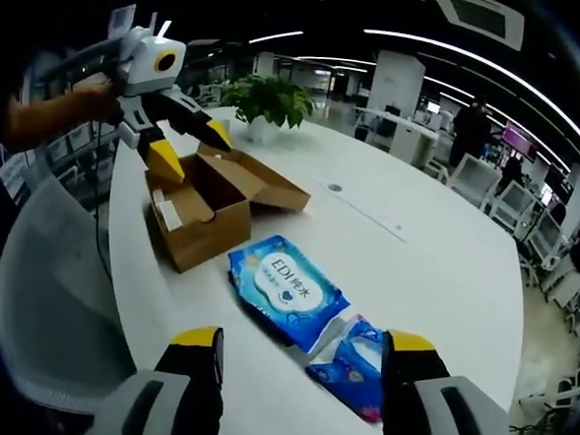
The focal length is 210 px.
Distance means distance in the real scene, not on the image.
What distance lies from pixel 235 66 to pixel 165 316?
7017 millimetres

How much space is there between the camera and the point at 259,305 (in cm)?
25.6

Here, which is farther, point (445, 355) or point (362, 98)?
point (362, 98)

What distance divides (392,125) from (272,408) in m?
5.107

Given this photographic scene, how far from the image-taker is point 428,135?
240.4 cm

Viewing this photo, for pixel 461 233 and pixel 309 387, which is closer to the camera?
pixel 309 387

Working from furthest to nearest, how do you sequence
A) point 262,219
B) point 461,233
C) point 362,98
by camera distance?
point 362,98 > point 461,233 > point 262,219

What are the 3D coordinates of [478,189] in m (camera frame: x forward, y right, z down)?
(1.355, 1.751, -0.314)

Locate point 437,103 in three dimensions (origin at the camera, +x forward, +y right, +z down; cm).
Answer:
(424.0, 415.6, -342.7)

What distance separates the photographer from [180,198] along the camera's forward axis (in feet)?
1.582

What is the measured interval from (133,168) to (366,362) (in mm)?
905

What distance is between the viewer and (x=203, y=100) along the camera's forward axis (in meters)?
4.984

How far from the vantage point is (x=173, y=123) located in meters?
0.216

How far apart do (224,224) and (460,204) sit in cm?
88.9

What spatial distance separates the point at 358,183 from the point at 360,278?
37.4cm

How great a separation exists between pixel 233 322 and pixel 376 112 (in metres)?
3.797

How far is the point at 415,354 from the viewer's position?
66mm

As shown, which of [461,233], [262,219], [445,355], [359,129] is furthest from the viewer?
[359,129]

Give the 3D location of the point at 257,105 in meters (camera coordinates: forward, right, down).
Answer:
(0.683, -0.123, -0.412)

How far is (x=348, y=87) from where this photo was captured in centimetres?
515.3

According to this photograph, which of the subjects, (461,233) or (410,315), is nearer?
(410,315)

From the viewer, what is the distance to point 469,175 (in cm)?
133.2

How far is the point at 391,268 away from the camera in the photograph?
0.365 meters
